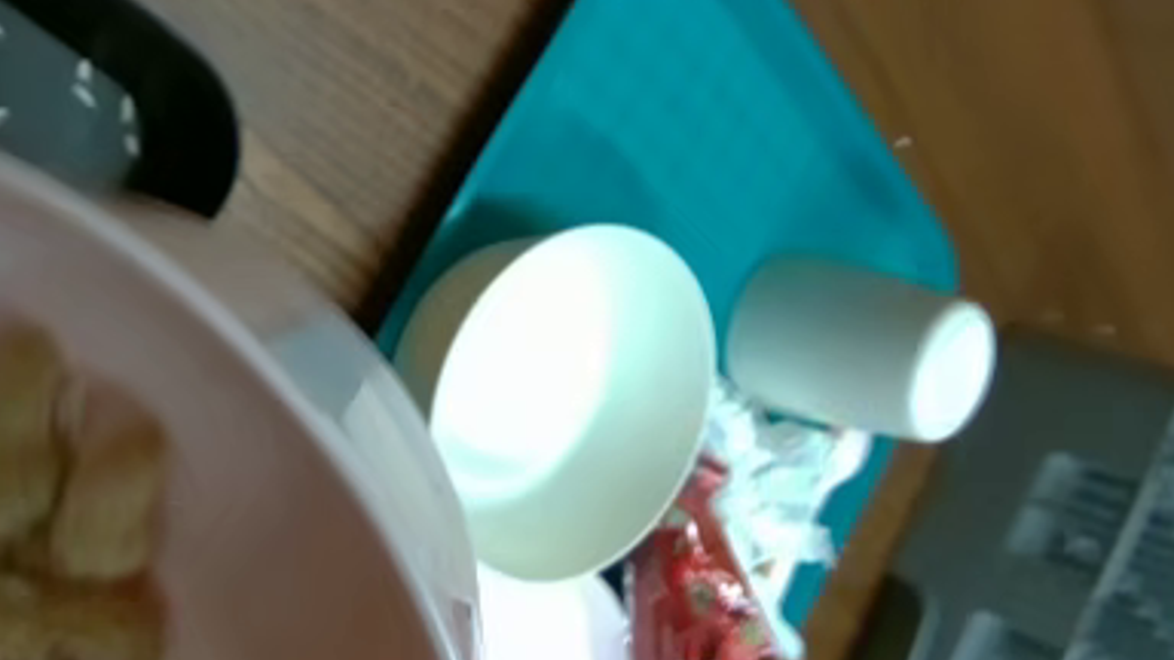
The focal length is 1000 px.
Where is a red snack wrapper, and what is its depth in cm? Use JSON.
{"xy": [704, 652], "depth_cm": 38.0}
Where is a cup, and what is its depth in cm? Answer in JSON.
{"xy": [860, 349], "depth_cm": 38.5}
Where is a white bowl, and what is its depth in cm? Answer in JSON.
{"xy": [554, 352], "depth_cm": 35.9}
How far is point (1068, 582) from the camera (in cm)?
50.9
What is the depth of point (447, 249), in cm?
32.4
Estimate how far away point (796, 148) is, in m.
0.423
